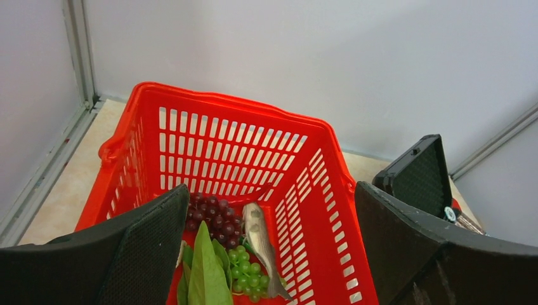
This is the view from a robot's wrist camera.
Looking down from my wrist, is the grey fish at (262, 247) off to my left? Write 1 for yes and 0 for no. 1
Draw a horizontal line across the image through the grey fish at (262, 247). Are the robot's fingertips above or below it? Above
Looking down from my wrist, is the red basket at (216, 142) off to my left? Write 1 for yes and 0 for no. 1
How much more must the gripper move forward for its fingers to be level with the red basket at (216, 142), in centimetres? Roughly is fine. Around 23 centimetres
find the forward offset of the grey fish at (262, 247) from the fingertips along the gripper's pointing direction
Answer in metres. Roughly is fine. Around 0.10 metres
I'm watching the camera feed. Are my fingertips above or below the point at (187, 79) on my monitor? Below
